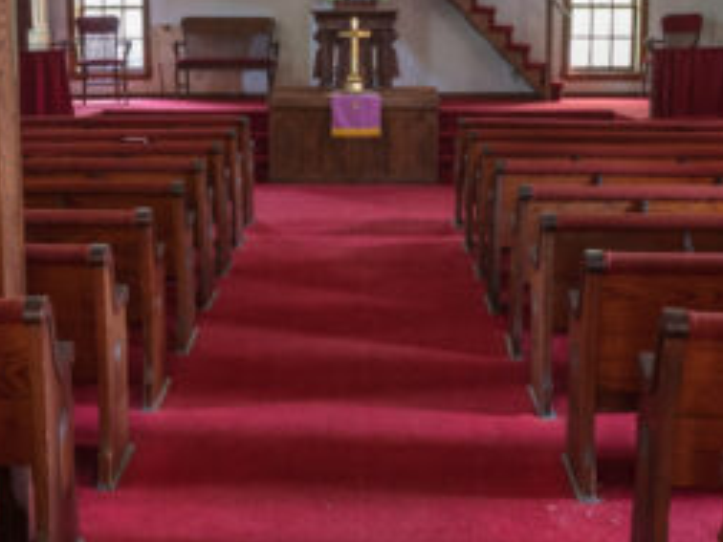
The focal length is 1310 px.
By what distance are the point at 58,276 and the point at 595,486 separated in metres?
1.62

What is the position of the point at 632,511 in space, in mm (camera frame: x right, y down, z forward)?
(681, 605, 3339)

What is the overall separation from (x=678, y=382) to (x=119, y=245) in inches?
85.5

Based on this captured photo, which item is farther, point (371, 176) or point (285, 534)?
point (371, 176)

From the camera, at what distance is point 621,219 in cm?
433

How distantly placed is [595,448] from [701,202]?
1494 millimetres

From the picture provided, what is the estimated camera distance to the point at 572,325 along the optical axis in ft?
12.3

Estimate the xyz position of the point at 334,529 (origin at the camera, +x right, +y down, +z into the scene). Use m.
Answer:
(-0.07, 0.68, 3.45)

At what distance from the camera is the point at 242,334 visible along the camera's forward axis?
5468 millimetres

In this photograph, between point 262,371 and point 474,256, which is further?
point 474,256

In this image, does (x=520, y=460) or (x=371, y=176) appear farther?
(x=371, y=176)

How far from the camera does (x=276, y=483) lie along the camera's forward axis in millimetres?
3772

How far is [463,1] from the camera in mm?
14045

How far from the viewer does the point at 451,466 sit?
12.9 ft

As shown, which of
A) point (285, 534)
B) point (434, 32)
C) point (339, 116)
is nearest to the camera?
point (285, 534)

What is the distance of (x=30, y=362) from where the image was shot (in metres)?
2.92

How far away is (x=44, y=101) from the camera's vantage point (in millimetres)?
10729

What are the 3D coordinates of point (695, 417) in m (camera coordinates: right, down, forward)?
(0.74, 0.32, 2.93)

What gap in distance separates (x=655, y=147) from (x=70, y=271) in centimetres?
421

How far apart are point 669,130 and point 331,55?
480 cm

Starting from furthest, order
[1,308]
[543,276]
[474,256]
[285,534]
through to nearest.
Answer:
[474,256] → [543,276] → [285,534] → [1,308]

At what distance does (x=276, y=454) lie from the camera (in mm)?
4016

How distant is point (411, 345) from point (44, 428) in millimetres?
2506
